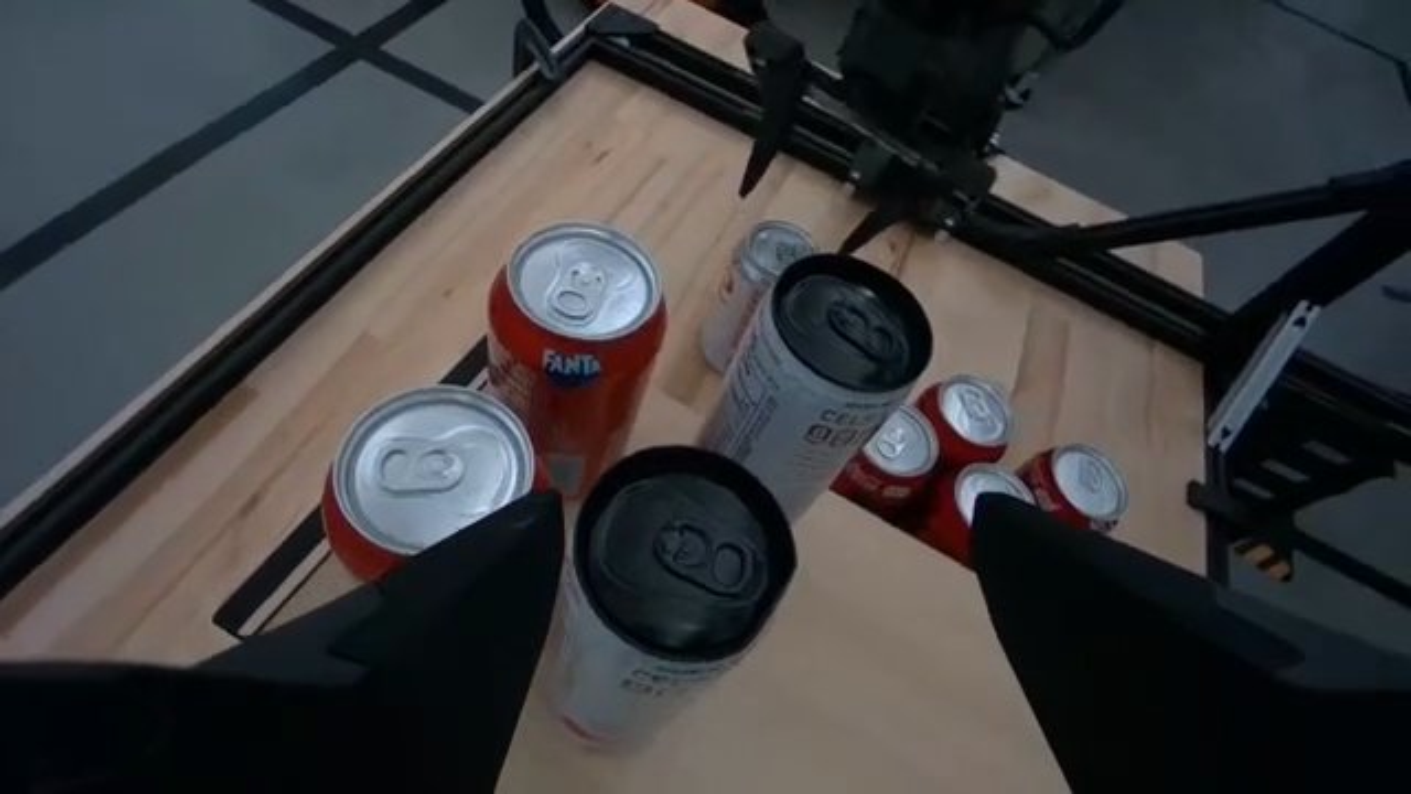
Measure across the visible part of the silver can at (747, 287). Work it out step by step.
Physical size ~ 12.5 cm
Opposite edges: (701, 347), (795, 226)
Size in pixels = sqrt((795 - 701)**2 + (347 - 226)**2) = 153 px
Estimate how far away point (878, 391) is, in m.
0.214
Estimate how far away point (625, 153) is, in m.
0.691
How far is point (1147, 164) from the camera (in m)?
2.533
